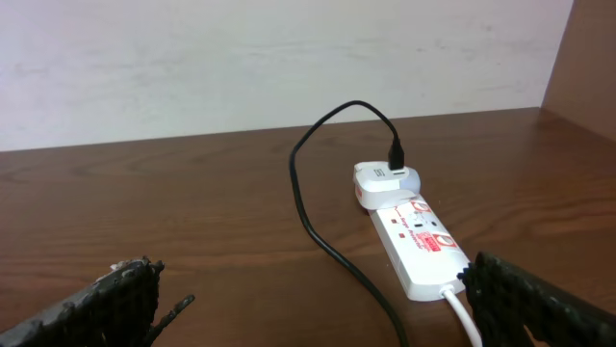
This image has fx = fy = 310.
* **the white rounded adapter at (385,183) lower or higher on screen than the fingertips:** higher
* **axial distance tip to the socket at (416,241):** 0.18 m
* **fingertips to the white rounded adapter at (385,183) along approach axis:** 0.24 m
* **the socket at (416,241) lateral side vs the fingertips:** right
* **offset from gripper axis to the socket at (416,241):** right 0.11 m, down 0.12 m
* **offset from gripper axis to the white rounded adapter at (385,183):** right 0.09 m, down 0.08 m
